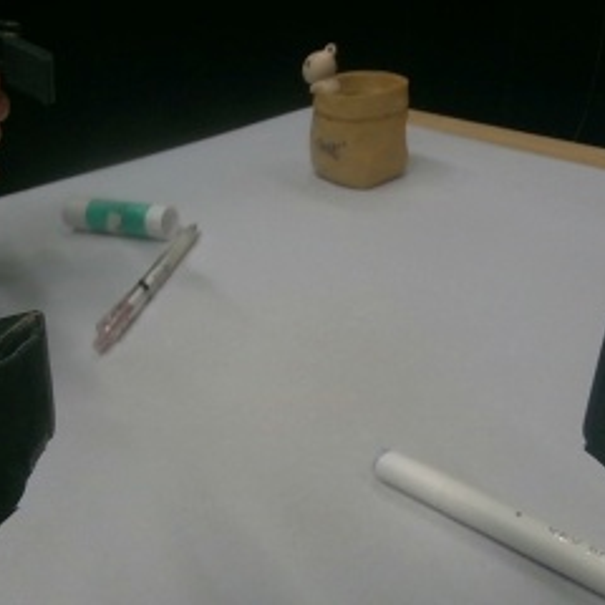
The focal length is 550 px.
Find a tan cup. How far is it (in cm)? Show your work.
Location: (361, 112)
Endpoints: (311, 129), (404, 129)
Apparent size = 404 - 311 = 93 px
Actual size ≈ 7.5 cm
Depth = focal length * actual size / apparent size = 550 * 7.5 / 93 = 44.4 cm
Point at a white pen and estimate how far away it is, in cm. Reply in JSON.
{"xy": [560, 550], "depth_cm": 17.0}
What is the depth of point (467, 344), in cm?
27.4
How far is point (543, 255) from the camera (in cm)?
33.6
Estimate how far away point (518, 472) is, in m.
0.208
